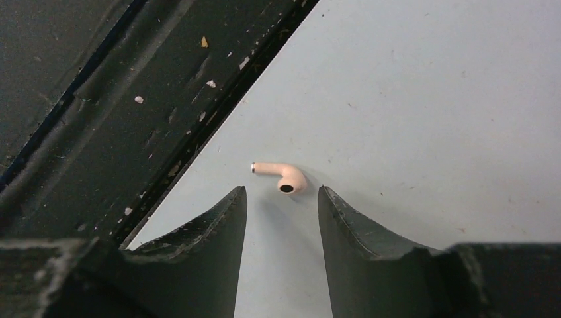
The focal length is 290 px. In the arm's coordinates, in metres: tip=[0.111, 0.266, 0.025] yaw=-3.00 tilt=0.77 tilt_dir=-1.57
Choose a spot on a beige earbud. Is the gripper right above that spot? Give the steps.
Beige earbud: at (291, 185)
Spot straight below the gripper: (279, 188)
Gap right in the image ≈ 0.006 m
Gap up in the image ≈ 0.002 m
Image right, in the arm's axes = (cos(yaw), sin(yaw)) = (cos(-3.00), sin(-3.00)) = (-0.990, -0.141)
Image up, in the arm's axes = (-sin(yaw), cos(yaw)) = (0.141, -0.990)
Move = gap right * image right + gap up * image up = 0.006 * (-0.990, -0.141) + 0.002 * (0.141, -0.990) = (-0.006, -0.003) m
Goal = tip + move = (0.111, 0.266) + (-0.006, -0.003) = (0.105, 0.263) m
Distance to move = sqrt((-0.006)^2 + (-0.003)^2) = 0.007 m
Lined up (within 0.02 m)? 0.007 < 0.02, so yes
